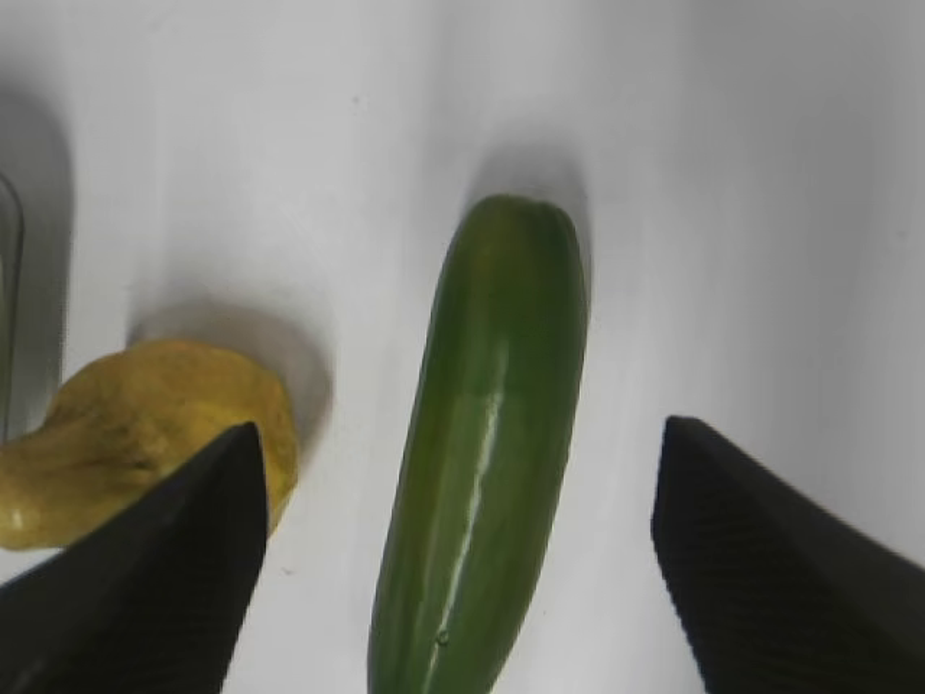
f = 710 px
<question>Describe the cucumber's position with the gripper's fingertips as the reference point: three values x, y, z in millimetres, camera axes x right, y down, z forward.</question>
<answer>7, 4, 65</answer>
<question>In millimetres, how far is the pear from the fingertips along x, y and z, given camera axes x right, y down, z forward? Positive values mean it lies in that axis's positive direction from the fingertips.</question>
<answer>-86, -2, 73</answer>
